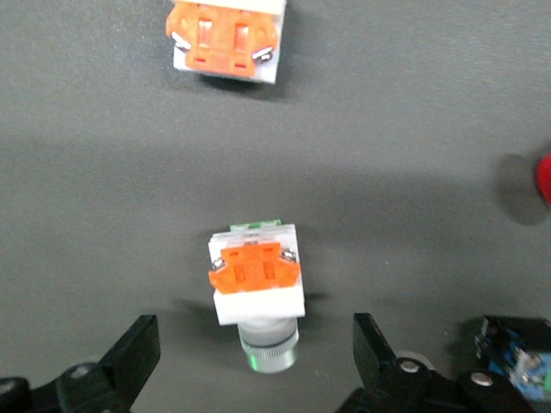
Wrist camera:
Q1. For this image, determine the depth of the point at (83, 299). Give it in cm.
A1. Approximately 17.1 cm.

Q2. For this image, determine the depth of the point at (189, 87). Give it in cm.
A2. Approximately 14.1 cm.

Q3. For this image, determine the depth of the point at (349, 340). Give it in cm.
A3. Approximately 17.8 cm.

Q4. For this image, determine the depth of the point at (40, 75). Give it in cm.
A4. Approximately 14.0 cm.

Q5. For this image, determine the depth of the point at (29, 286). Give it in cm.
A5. Approximately 16.9 cm.

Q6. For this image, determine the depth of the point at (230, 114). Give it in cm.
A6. Approximately 14.5 cm.

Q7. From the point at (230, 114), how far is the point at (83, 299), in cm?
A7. Approximately 12.2 cm.

